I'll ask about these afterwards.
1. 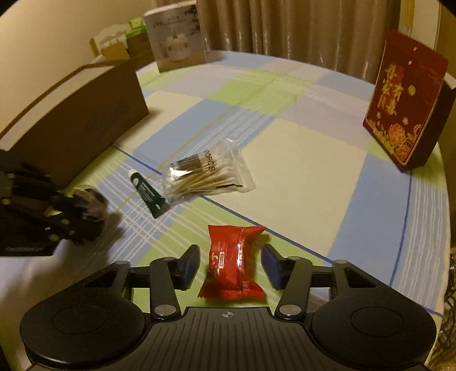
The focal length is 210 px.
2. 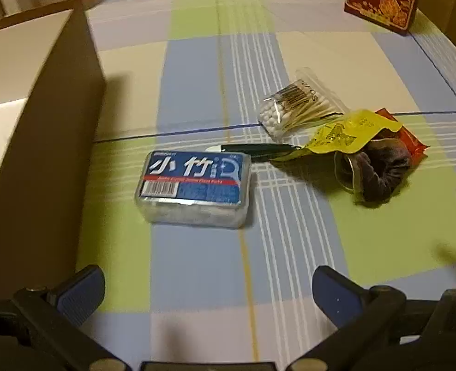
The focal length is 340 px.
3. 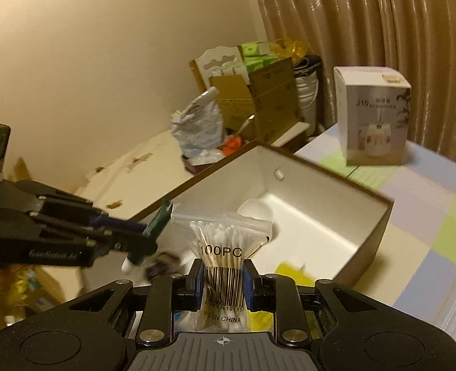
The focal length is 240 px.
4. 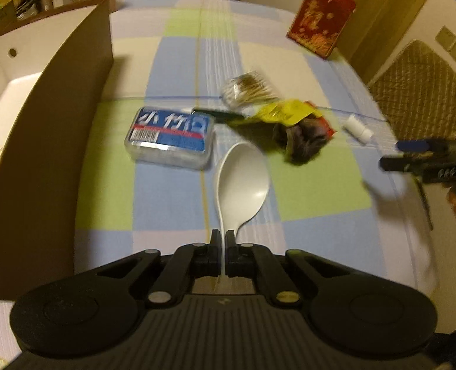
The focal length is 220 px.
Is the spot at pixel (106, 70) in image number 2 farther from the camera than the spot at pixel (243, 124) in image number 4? yep
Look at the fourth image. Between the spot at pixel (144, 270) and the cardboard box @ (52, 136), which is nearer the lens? the spot at pixel (144, 270)
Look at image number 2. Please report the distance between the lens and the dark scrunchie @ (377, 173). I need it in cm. 26.7 cm
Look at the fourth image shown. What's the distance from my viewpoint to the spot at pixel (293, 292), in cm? 6.3 cm
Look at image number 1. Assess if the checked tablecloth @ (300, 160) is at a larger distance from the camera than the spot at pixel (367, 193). yep
